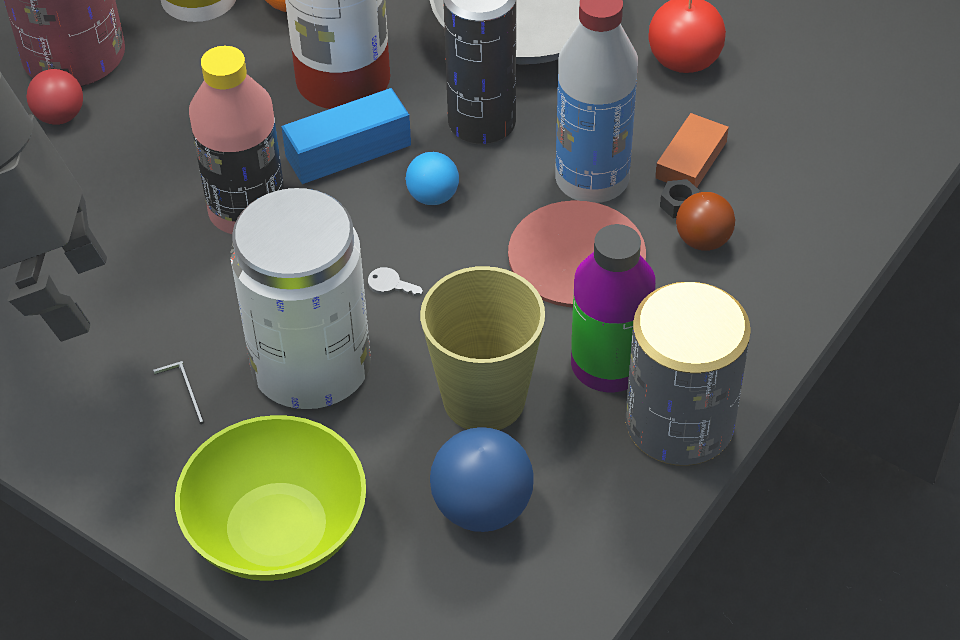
Checking: how far is the block at 346,135 from the nut at 676,191?
25 cm
Give the depth of the ball at 481,479 relative to the camera.
113 cm
Distance between point 291,443 and the ball at 481,479 please
14 cm
Let me know the depth of the bottle at 608,308.
118 cm
What depth does the camera see point 291,443 at?
120 cm
Guess how far point 615,380 is from the lens.
124 cm
depth of the block at 346,135
136 cm
